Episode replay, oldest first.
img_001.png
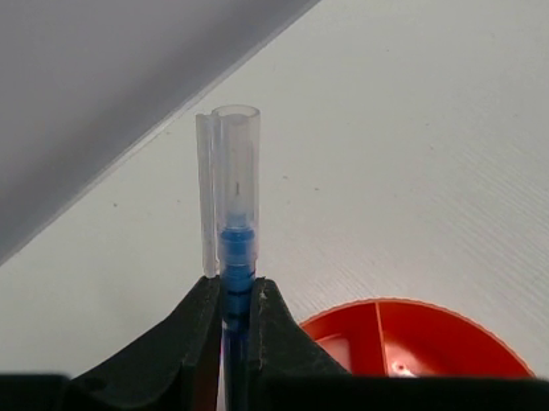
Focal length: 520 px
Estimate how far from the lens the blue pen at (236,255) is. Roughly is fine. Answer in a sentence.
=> The camera is 5 inches from the blue pen at (236,255).
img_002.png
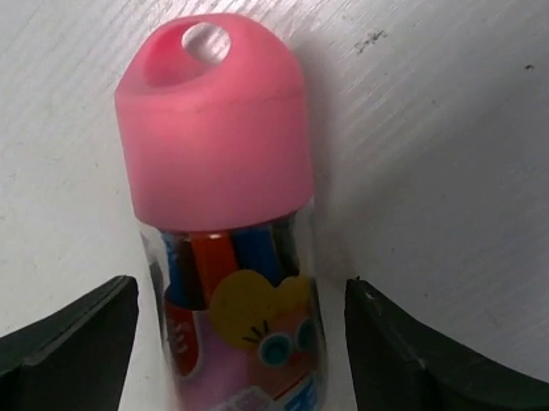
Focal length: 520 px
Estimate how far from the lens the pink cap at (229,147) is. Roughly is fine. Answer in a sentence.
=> The camera is 4 inches from the pink cap at (229,147).
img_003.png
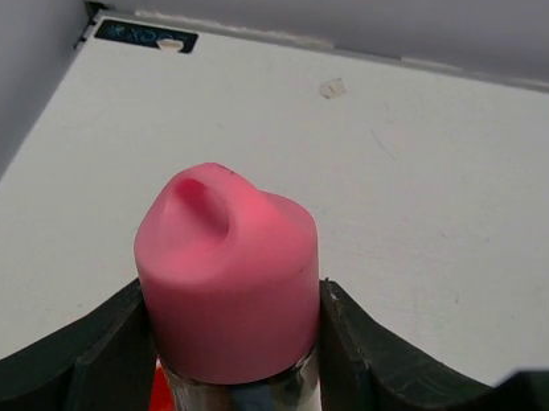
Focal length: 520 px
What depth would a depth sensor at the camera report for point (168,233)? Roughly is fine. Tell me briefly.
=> 5 inches or so.
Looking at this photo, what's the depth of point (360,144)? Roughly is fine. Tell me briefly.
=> 19 inches.
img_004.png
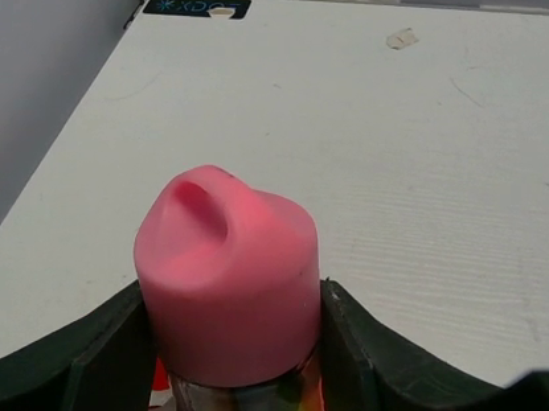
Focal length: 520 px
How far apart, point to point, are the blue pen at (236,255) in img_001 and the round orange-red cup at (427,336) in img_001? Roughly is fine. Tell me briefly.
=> Around 6 inches.
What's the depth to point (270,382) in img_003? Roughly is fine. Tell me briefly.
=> Looks like 5 inches.
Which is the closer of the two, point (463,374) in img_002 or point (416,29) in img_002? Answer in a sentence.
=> Point (463,374) in img_002 is nearer the lens.
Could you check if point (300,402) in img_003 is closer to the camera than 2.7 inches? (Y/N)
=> N
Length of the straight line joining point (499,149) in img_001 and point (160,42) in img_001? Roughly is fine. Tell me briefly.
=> Approximately 10 inches.
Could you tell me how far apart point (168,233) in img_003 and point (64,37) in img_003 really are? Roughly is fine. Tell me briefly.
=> Roughly 21 inches in a straight line.
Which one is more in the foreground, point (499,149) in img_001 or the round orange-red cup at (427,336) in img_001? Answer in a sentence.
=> It looks like the round orange-red cup at (427,336) in img_001 is nearer.
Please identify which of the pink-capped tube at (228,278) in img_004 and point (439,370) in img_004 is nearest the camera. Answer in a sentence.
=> It looks like point (439,370) in img_004 is nearer.
